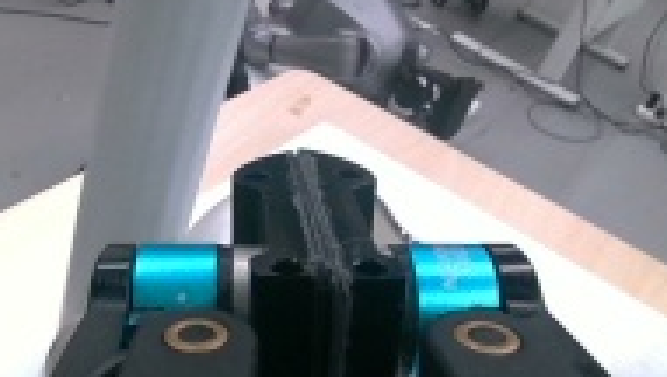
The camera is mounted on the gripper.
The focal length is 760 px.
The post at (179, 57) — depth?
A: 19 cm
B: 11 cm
B
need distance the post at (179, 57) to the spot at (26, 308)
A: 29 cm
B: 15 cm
A
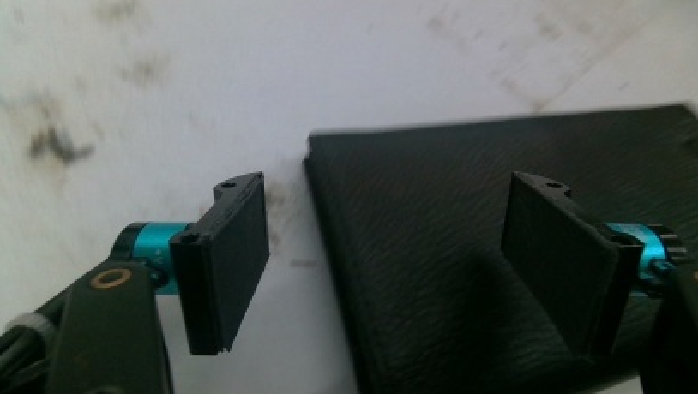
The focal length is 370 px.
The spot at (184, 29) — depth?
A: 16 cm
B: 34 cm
A
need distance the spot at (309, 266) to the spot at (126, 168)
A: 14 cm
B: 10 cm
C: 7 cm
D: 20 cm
C
